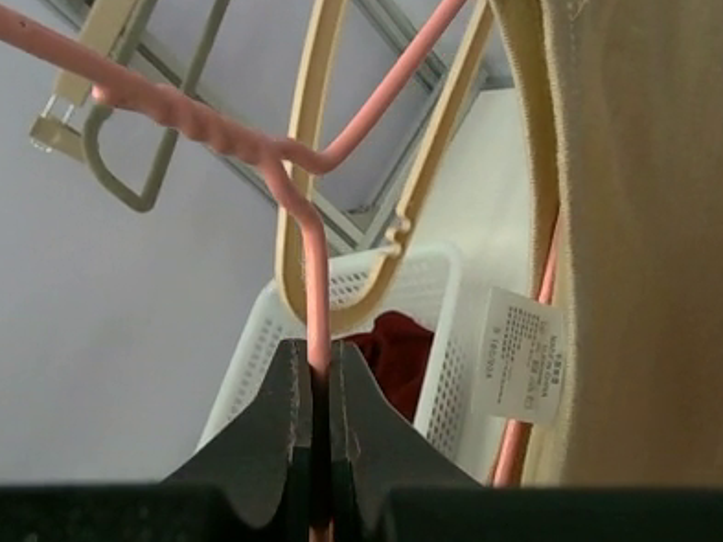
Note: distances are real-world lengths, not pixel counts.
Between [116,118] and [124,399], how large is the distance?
11.60 inches

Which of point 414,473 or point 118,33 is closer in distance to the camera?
point 414,473

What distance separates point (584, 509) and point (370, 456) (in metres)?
0.06

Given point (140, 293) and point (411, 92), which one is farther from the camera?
point (411, 92)

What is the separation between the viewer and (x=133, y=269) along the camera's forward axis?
742mm

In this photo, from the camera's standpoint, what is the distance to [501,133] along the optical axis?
0.88 m

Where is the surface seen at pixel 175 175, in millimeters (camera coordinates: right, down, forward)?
(-197, -101, 753)

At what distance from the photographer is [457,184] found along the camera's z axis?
87.2cm

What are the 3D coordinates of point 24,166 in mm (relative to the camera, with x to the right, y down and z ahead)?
(-313, -97, 653)

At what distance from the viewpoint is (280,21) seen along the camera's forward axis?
2.791ft

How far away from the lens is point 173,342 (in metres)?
0.79

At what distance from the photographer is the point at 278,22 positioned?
2.785 feet

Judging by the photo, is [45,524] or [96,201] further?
[96,201]

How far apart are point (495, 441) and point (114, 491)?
624mm

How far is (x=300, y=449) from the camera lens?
0.09m

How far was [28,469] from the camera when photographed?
706 millimetres

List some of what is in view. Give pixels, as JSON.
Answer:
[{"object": "pink wire", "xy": [317, 278]}]

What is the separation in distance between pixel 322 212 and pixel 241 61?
0.20 m
